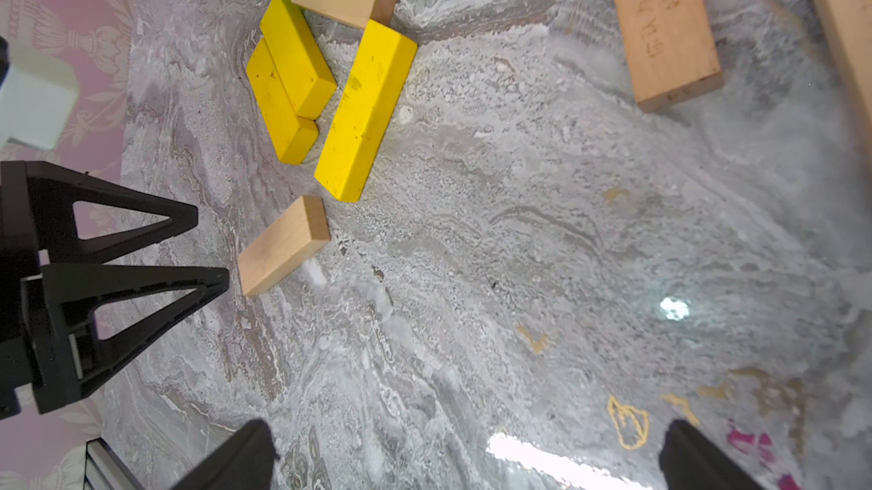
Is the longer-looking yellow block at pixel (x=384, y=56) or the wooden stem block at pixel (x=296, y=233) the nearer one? the longer-looking yellow block
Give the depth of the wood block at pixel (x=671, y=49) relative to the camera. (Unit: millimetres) 125 millimeters
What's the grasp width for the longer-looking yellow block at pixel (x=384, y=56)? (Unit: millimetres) 31 millimeters
